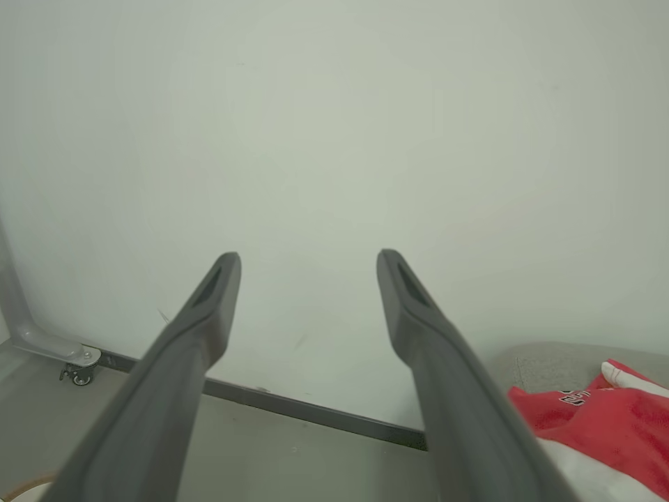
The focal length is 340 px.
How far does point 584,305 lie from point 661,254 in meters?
0.094

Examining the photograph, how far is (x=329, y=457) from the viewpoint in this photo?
1.765 ft

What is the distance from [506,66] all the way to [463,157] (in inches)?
3.62

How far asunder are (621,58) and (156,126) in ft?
1.674

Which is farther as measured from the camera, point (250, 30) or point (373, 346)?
point (373, 346)

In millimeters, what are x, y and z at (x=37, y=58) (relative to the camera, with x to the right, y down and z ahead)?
(-389, -255, 414)

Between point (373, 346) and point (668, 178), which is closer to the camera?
point (668, 178)

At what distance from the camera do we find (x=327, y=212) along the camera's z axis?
458 mm

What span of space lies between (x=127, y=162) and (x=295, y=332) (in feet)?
1.119

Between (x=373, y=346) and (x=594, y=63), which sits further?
(x=373, y=346)

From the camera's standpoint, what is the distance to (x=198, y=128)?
0.434 meters

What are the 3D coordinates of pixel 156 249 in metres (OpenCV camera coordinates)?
(-0.263, -0.004, 0.483)

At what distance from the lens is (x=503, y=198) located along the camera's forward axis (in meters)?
0.419

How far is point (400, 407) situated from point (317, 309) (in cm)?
20.9

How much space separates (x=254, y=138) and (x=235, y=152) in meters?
0.031

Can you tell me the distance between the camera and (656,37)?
35.4cm

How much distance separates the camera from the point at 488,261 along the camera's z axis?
1.470ft

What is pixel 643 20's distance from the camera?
34.9cm

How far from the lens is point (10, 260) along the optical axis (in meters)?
0.514

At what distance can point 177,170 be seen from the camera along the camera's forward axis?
452mm

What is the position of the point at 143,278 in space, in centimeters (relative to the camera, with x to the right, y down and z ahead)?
(-29.3, 4.1, 49.6)
